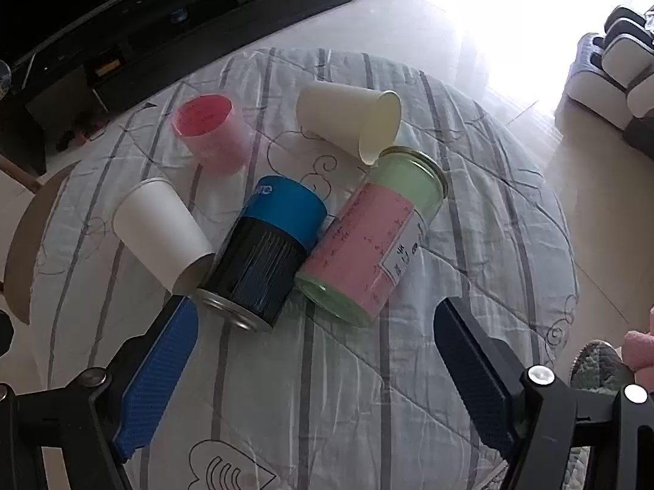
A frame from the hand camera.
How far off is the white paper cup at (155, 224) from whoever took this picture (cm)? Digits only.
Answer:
27.9
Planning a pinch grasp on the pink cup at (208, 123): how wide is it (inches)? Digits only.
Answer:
2.3
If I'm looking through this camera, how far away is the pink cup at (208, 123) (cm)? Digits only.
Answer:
34.8
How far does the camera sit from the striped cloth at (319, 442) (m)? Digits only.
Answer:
0.230
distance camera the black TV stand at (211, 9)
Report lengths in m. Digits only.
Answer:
1.521
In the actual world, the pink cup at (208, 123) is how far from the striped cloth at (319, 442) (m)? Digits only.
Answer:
0.297
